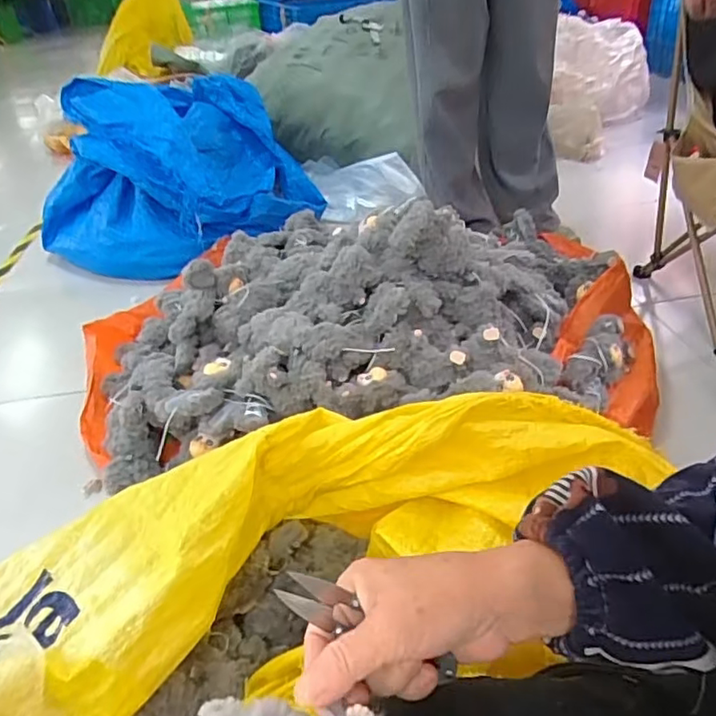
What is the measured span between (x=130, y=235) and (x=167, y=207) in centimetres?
14.4

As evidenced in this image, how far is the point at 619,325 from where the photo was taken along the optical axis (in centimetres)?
109.6

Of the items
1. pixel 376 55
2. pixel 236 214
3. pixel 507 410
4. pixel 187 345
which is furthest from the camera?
pixel 376 55

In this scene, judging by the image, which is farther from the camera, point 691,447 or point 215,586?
point 691,447

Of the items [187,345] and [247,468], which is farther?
[187,345]

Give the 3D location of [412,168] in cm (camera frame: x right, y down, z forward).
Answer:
(17.0, -59.7, 180.8)

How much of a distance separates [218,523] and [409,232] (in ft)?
1.923

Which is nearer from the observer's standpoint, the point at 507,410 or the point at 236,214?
the point at 507,410

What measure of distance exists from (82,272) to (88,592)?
1433 mm

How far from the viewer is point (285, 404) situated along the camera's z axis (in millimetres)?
960

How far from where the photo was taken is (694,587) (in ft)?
0.947

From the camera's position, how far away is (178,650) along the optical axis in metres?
0.567

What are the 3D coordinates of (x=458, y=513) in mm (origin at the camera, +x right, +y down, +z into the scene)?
(99, 153, 569)

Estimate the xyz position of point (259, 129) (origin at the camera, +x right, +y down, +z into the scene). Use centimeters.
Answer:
(-30.5, -71.2, 178.1)

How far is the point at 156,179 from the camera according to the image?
5.003 feet

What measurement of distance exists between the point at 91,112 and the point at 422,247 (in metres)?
1.170

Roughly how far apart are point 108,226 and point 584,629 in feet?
5.489

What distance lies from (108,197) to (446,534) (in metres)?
1.474

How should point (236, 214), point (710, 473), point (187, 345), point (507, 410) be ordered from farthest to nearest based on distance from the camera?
point (236, 214) > point (187, 345) > point (507, 410) > point (710, 473)

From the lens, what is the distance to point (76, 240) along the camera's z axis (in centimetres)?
174.0

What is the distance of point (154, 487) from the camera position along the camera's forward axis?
2.094 feet

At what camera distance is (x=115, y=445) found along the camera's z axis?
105.8 cm

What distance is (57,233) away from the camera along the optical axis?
1764mm
